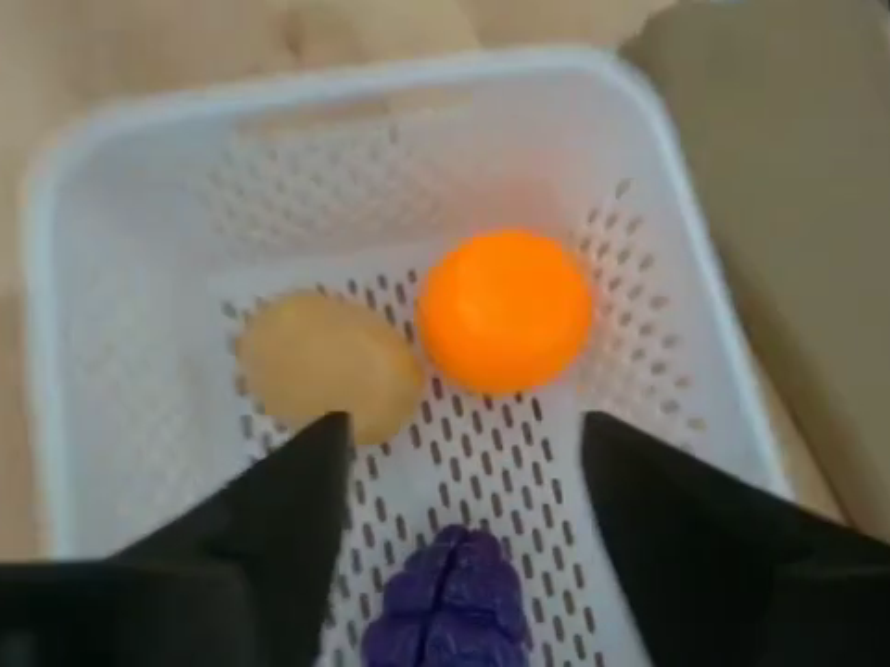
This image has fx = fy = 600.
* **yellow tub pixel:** Not found
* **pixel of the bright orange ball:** (x=505, y=310)
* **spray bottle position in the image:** Not in frame
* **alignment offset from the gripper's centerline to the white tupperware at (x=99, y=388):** 81mm to the left, 0mm up
